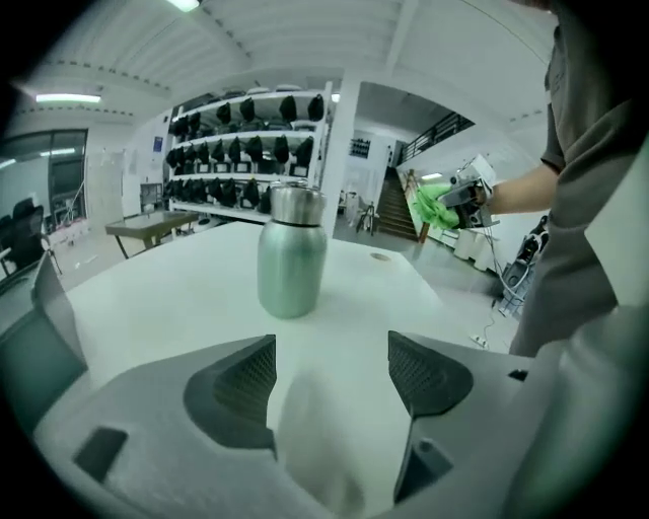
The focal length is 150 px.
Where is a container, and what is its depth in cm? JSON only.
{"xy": [290, 249], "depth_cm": 13.9}
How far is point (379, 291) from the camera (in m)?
0.255
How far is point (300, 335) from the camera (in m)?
0.149
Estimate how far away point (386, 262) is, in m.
0.390
